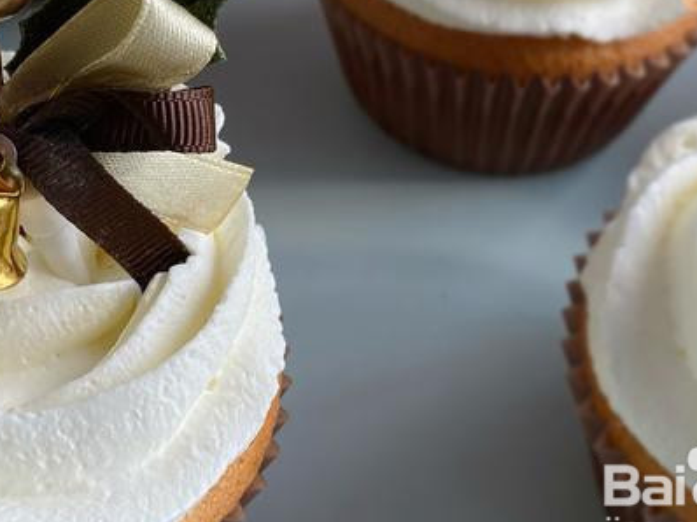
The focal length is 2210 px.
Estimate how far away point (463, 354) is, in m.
0.33
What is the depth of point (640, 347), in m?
0.28
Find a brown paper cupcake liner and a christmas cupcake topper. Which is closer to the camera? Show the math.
Brown paper cupcake liner: at (496, 102), depth ≈ 33.7 cm
Christmas cupcake topper: at (9, 121), depth ≈ 25.1 cm
Compare the depths: 25.1 < 33.7
Answer: christmas cupcake topper
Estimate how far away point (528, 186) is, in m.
0.36
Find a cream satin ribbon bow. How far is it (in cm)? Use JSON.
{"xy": [60, 67], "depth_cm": 24.6}
